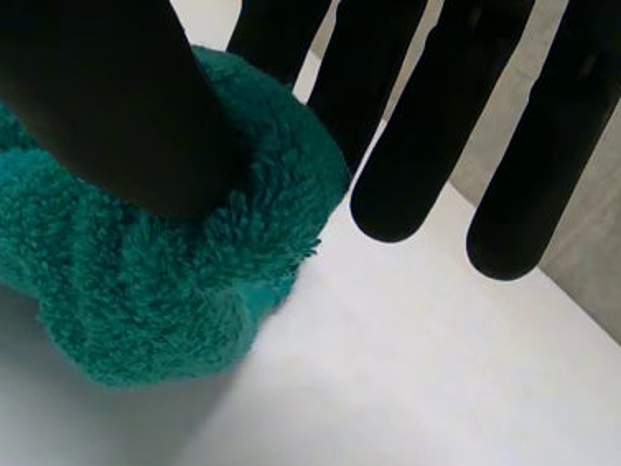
How far is point <43, 374> from me, looking through this camera?
[A] 13.4 cm [B] 24.0 cm
[B]
How far is point <434, 116> from me, looking through this camera?
[A] 13.0 cm [B] 25.8 cm [C] 51.2 cm
[A]
How far is point <537, 336> from me, looking through this camera?
[A] 189.9 cm [B] 100.9 cm [C] 357.5 cm [D] 53.6 cm
[D]
How far is point <91, 435> from me, looking through this camera?
[A] 92.4 cm [B] 58.1 cm [C] 23.0 cm [D] 36.6 cm
[C]
How far is point <325, 237> from me, looking through this camera?
[A] 11.5 cm [B] 22.9 cm [C] 45.5 cm
[C]
How far is point <401, 315> from me, looking through this camera?
[A] 42.7 cm [B] 93.8 cm
[A]
Roughly how far is point <43, 374> from point <91, 435> in the actual scene?
[A] 1.6 cm [B] 3.1 cm
[B]
What's the camera's distance to point <536, 404>?
[A] 66.1 cm [B] 28.4 cm [C] 100.9 cm [D] 43.3 cm
[D]
